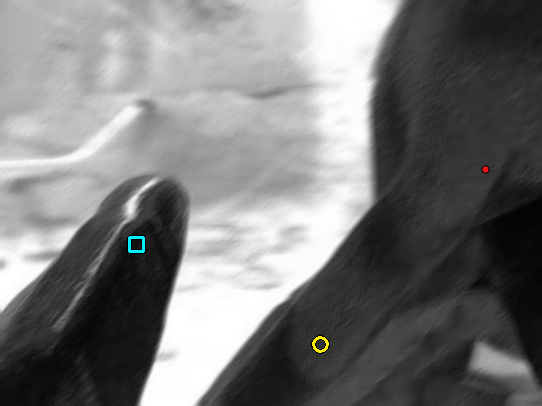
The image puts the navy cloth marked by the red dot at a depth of 69 millimeters.
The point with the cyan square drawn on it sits 76 millimeters from the camera.
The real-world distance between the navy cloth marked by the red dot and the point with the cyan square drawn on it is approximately 55 millimeters.
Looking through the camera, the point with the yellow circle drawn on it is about 85 millimeters away.
